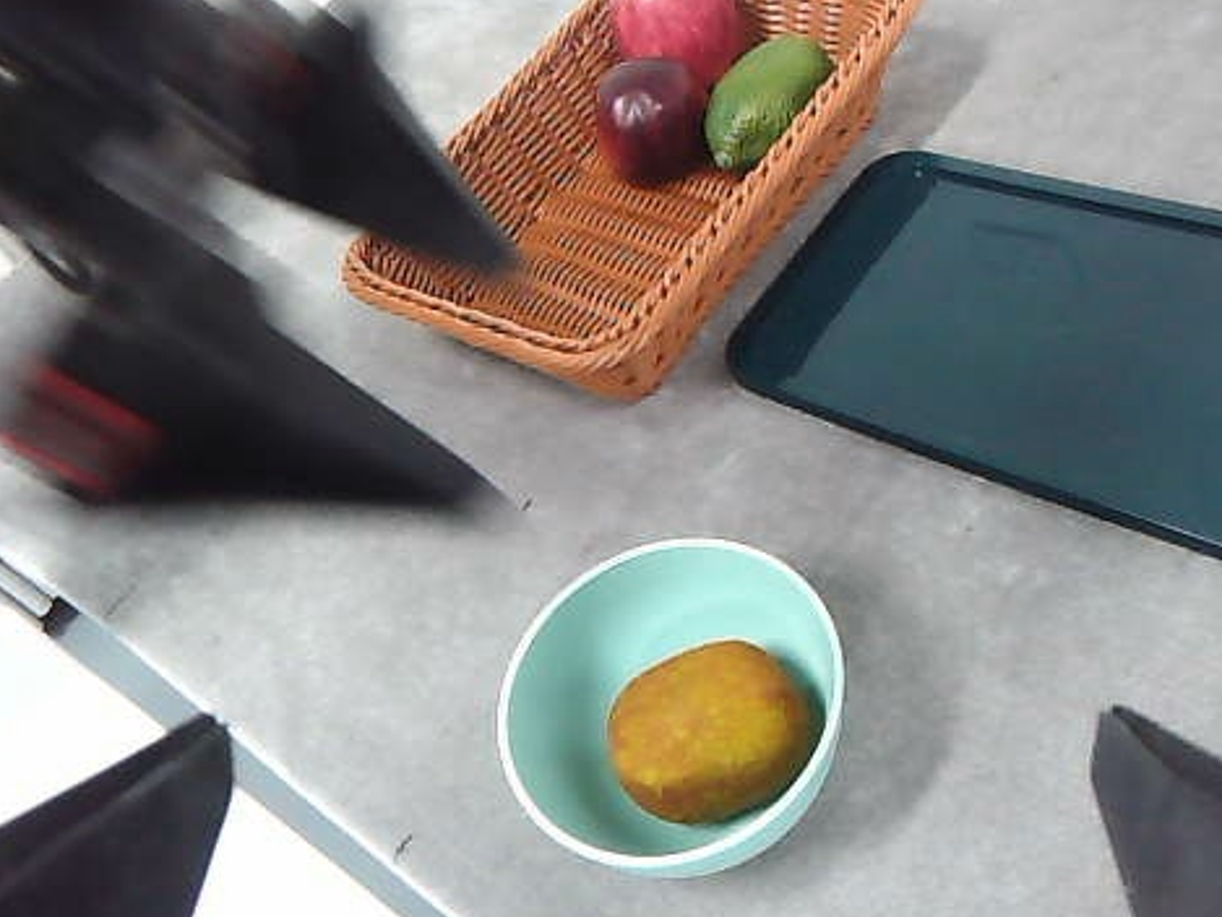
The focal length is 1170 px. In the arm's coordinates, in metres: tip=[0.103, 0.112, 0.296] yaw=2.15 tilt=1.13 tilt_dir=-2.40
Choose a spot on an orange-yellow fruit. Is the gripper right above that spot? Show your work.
Orange-yellow fruit: at (712, 730)
Where the gripper would land: below the image
Offset right in the image ≈ -0.061 m
Offset up in the image ≈ 0.134 m
Image right, in the arm's axes = (cos(yaw), sin(yaw)) = (cos(2.15), sin(2.15)) = (-0.547, 0.837)
Image up, in the arm's axes = (-sin(yaw), cos(yaw)) = (-0.837, -0.547)
Move = offset right * image right + offset up * image up = -0.061 * (-0.547, 0.837) + 0.134 * (-0.837, -0.547) = (-0.079, -0.124) m
New position = tip + move = (0.103, 0.112) + (-0.079, -0.124) = (0.024, -0.012) m
Distance to move = sqrt((-0.079)^2 + (-0.124)^2) = 0.147 m
Lined up (within 0.02 m)? 0.147 >= 0.02, so no
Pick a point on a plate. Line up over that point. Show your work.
Plate: at (1106, 352)
Where the gripper would land: below the image
Offset right in the image ≈ 0.102 m
Offset up in the image ≈ 0.299 m
Image right, in the arm's axes = (cos(yaw), sin(yaw)) = (cos(2.15), sin(2.15)) = (-0.547, 0.837)
Image up, in the arm's axes = (-sin(yaw), cos(yaw)) = (-0.837, -0.547)
Move = offset right * image right + offset up * image up = 0.102 * (-0.547, 0.837) + 0.299 * (-0.837, -0.547) = (-0.306, -0.078) m
New position = tip + move = (0.103, 0.112) + (-0.306, -0.078) = (-0.203, 0.034) m
Distance to move = sqrt((-0.306)^2 + (-0.078)^2) = 0.316 m
Already lined up (within 0.02 m)? 0.316 >= 0.02, so no
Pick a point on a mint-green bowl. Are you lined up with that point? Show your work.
Mint-green bowl: at (553, 741)
Where the gripper would land: below the image
Offset right in the image ≈ -0.121 m
Offset up in the image ≈ 0.145 m
Image right, in the arm's axes = (cos(yaw), sin(yaw)) = (cos(2.15), sin(2.15)) = (-0.547, 0.837)
Image up, in the arm's axes = (-sin(yaw), cos(yaw)) = (-0.837, -0.547)
Move = offset right * image right + offset up * image up = -0.121 * (-0.547, 0.837) + 0.145 * (-0.837, -0.547) = (-0.055, -0.181) m
New position = tip + move = (0.103, 0.112) + (-0.055, -0.181) = (0.048, -0.069) m
Distance to move = sqrt((-0.055)^2 + (-0.181)^2) = 0.189 m
Lined up (within 0.02 m)? 0.189 >= 0.02, so no
